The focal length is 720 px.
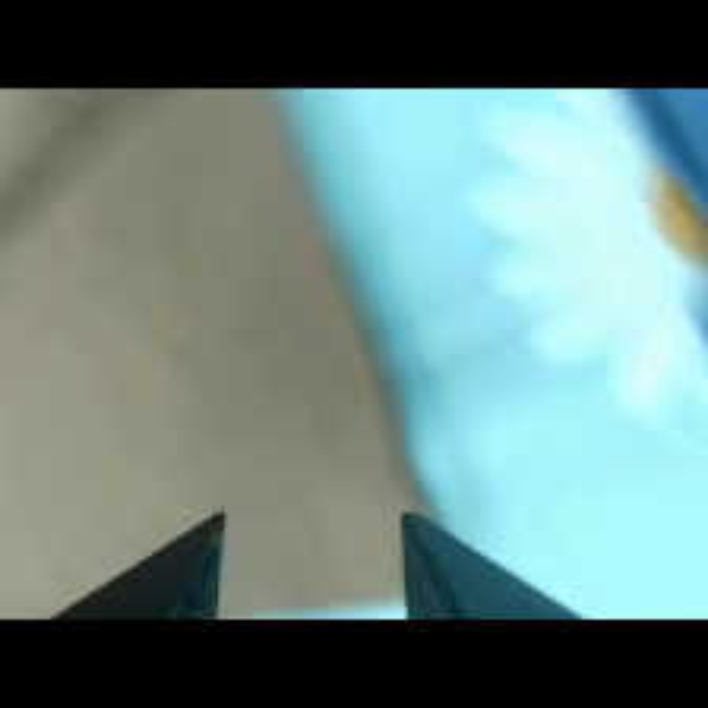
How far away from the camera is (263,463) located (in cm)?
27.2

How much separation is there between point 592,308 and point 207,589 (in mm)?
124

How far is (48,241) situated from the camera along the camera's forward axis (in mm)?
299

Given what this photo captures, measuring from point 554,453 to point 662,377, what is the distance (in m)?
0.04

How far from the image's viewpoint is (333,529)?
263 mm

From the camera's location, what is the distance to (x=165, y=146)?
0.838ft

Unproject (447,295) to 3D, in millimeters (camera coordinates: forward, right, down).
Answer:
(215, 42, -29)

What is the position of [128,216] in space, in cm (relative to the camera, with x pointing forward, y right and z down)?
(27.3, -6.8, -6.7)

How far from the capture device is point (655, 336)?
19.0 cm

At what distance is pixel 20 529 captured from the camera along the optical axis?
373mm

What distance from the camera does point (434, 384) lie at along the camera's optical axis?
0.23 metres

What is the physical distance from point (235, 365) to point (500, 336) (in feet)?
0.33

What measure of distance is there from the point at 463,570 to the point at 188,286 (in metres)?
0.16

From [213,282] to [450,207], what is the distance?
0.09 metres

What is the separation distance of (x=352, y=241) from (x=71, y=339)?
14.4 cm

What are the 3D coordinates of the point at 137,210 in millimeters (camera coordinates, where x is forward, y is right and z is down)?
(270, -63, -68)

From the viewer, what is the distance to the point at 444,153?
7.99 inches

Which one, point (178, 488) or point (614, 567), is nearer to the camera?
point (614, 567)

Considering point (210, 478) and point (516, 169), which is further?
point (210, 478)

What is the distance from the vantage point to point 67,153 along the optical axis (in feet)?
0.92

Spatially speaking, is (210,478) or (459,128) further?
(210,478)
